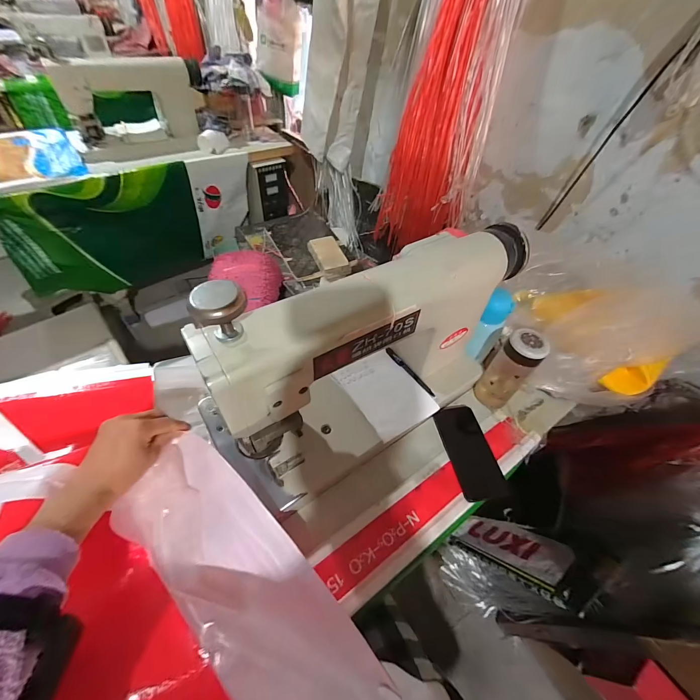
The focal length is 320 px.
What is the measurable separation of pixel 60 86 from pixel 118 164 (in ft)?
0.81

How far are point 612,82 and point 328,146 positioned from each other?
0.94 m

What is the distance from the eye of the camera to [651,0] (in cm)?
56.0

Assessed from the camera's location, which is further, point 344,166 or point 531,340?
point 344,166

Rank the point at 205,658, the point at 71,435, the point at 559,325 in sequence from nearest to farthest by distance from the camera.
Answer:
1. the point at 205,658
2. the point at 71,435
3. the point at 559,325

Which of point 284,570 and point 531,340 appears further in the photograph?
point 531,340

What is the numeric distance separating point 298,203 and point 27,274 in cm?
122.8

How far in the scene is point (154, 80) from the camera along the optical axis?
1190 mm

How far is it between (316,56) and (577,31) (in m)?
0.87

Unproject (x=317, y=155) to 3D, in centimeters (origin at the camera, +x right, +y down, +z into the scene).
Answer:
(-14.3, -84.3, 136.4)

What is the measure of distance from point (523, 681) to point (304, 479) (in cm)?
93.5

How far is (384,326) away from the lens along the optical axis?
1.319ft

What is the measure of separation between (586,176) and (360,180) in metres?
0.82

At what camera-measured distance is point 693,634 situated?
0.44m

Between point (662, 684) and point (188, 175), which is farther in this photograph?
point (188, 175)

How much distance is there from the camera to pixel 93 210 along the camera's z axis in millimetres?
1163

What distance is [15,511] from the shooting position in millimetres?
311

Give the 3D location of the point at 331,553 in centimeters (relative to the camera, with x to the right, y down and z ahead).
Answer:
(-2.7, 29.3, 45.4)

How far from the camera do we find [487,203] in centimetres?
93.7

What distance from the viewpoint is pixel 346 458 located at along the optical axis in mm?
501

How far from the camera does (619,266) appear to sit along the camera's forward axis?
0.74 metres

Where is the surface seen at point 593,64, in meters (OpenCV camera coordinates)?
(0.502, -0.589, 0.650)

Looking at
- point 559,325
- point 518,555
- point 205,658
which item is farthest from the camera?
point 518,555
